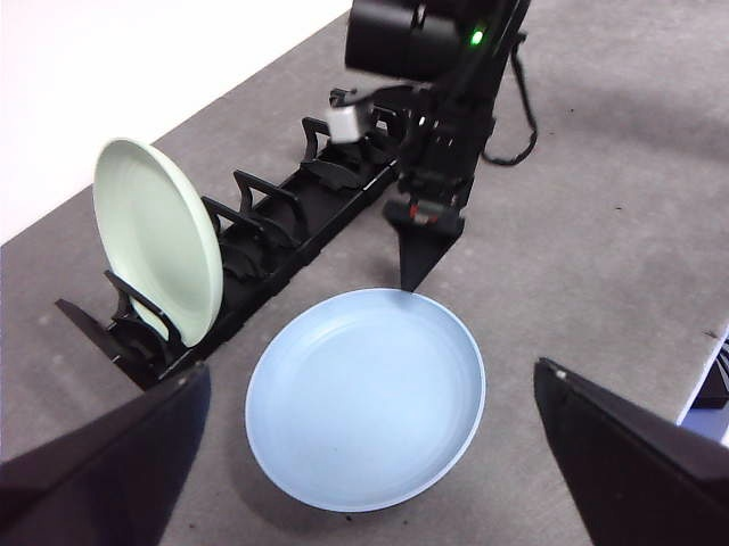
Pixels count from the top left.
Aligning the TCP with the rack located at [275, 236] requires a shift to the left.
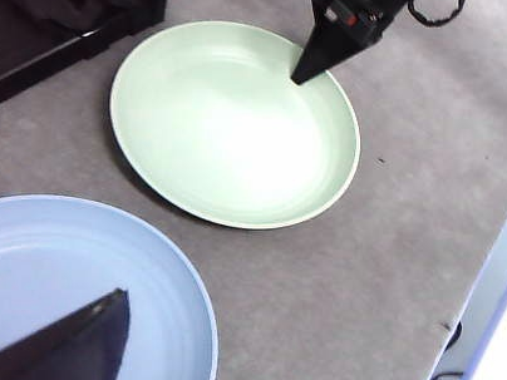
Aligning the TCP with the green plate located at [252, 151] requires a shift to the left.
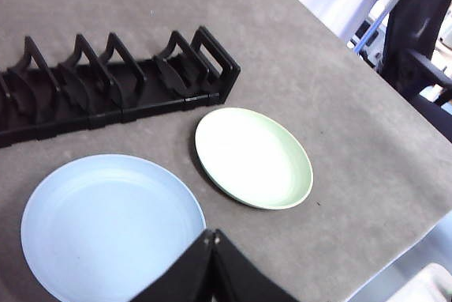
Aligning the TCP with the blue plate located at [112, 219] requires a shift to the left.
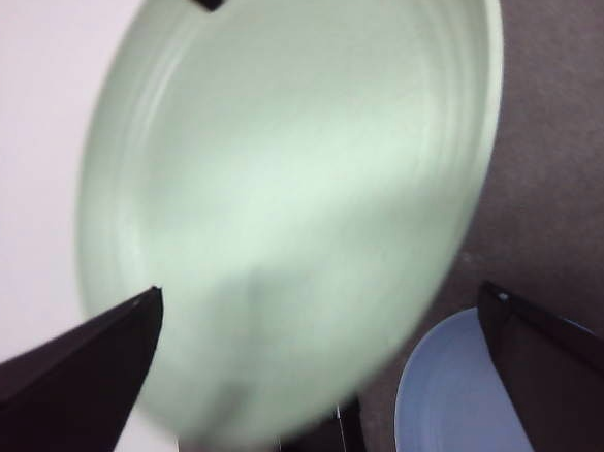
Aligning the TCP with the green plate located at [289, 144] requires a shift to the left.
